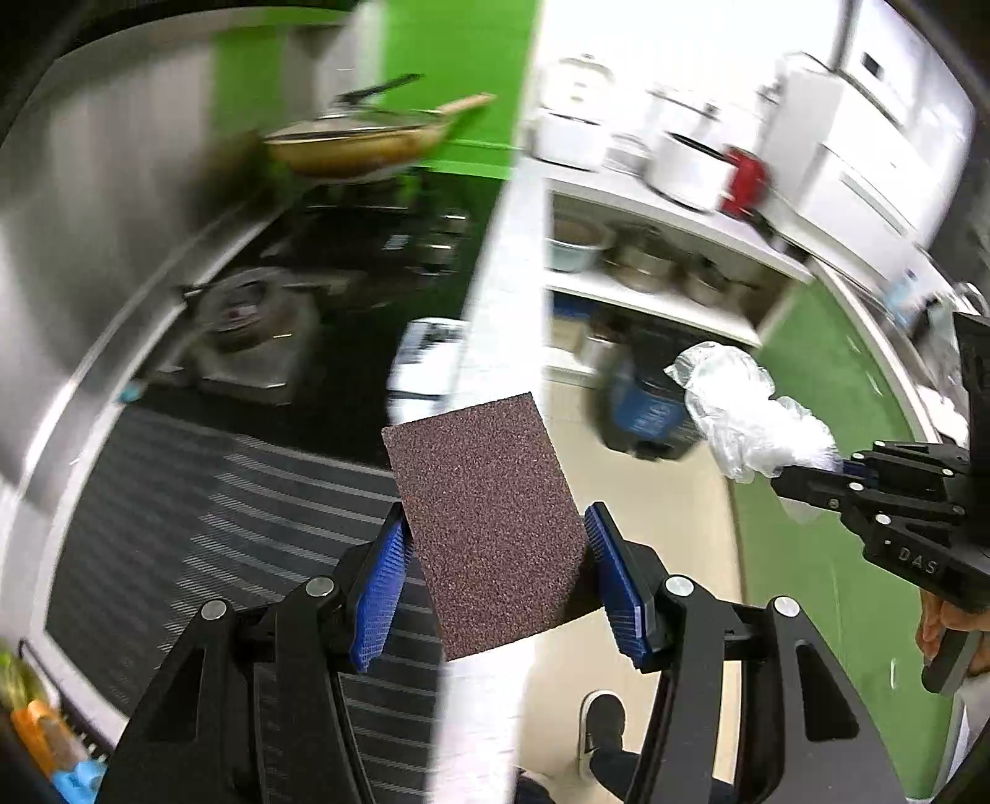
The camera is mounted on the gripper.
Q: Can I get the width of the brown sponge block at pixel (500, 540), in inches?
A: I'd put it at 1.8 in.
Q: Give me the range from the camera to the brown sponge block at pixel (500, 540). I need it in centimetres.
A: The camera is 10.1 cm from the brown sponge block at pixel (500, 540).
